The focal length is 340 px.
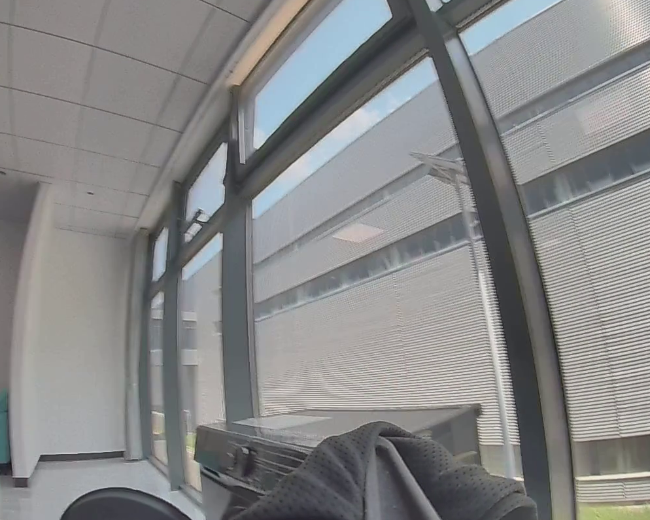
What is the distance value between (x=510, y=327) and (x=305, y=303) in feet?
3.336

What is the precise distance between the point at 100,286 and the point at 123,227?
85.2cm

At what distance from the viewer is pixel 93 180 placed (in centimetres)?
331.8

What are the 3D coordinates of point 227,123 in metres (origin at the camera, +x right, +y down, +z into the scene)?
(-0.800, -1.098, 2.618)

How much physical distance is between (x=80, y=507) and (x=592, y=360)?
1280mm

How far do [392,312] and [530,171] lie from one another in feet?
2.068

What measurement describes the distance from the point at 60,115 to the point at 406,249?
10.217 ft

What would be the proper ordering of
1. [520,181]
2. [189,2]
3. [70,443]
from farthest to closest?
[70,443] → [189,2] → [520,181]

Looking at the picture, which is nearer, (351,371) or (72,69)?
(351,371)

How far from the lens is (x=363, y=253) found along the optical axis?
130.8 centimetres

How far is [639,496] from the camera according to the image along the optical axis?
45.9cm

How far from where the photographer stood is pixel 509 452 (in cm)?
67.5

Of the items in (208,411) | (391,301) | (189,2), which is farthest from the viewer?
(208,411)

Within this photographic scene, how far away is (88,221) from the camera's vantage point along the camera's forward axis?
162.11 inches

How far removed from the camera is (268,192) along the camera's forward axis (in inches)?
80.51

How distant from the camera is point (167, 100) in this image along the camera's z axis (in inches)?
97.68

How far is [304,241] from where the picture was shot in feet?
5.399

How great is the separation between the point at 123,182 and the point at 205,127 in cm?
137.8

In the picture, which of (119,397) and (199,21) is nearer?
(199,21)

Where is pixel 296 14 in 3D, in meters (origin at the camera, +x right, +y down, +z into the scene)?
(-0.206, -1.537, 1.870)

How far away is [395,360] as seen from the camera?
1092 mm

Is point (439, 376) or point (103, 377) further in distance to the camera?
point (103, 377)

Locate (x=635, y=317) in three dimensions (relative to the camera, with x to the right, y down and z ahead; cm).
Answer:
(65.8, 12.4, 55.0)
